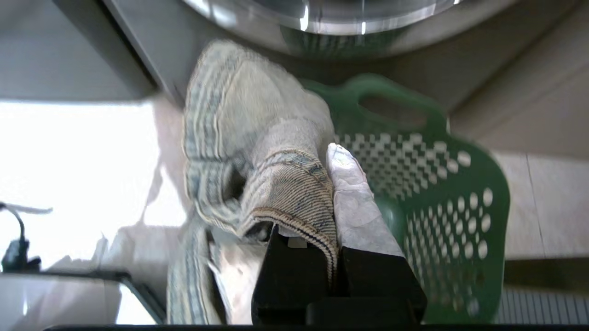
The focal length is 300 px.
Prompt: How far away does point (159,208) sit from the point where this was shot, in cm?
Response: 66.1 centimetres.

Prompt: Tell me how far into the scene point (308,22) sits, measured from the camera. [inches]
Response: 15.8 inches.

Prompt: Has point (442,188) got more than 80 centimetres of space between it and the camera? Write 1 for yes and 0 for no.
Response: 0

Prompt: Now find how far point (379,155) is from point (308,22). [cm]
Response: 25.5 centimetres.

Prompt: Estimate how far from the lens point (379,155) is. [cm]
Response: 53.2 centimetres.

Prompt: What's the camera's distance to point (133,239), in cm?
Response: 63.7 centimetres.

